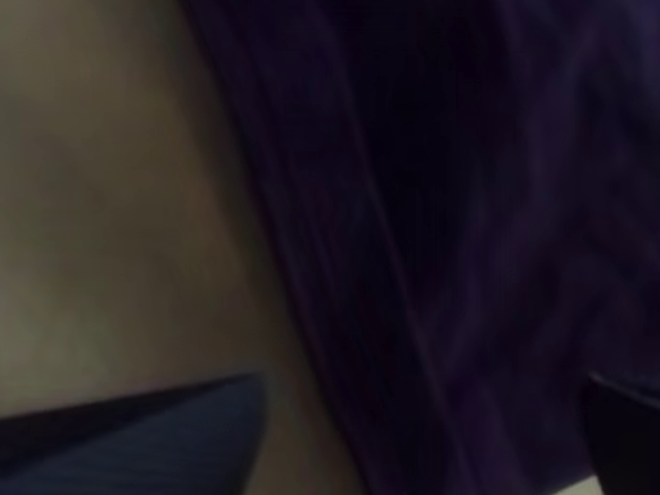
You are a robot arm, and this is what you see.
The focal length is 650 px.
### From this vantage point, how far off is the spot at pixel (25, 386)? [centimetres] Return JSON.
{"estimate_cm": 12.4}

### I'd like to know which is nearer the camera: the spot at pixel (237, 257) or the spot at pixel (176, 426). Return JSON.
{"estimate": "spot at pixel (176, 426)"}

### Camera distance of the spot at pixel (154, 316)? [centimetres] Return JSON.
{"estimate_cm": 12.6}

### distance camera the spot at pixel (452, 63)
[centimetres] Return JSON.
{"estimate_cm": 12.5}

